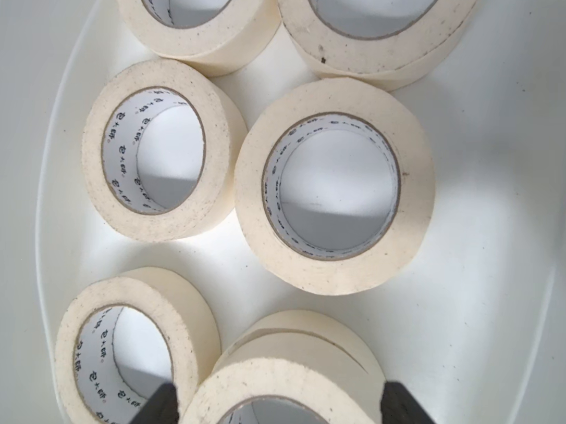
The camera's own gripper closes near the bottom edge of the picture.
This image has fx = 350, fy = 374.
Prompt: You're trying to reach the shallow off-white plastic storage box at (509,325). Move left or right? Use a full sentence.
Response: Aligning the TCP with the shallow off-white plastic storage box at (509,325) requires a shift to the right.

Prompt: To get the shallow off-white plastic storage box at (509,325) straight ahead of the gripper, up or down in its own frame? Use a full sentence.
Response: In the gripper frame, the vertical direction toward the shallow off-white plastic storage box at (509,325) is down.

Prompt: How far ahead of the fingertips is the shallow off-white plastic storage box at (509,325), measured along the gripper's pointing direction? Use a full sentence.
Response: Along where the gripper points, the separation between its tips and the shallow off-white plastic storage box at (509,325) is 9.2 centimetres.

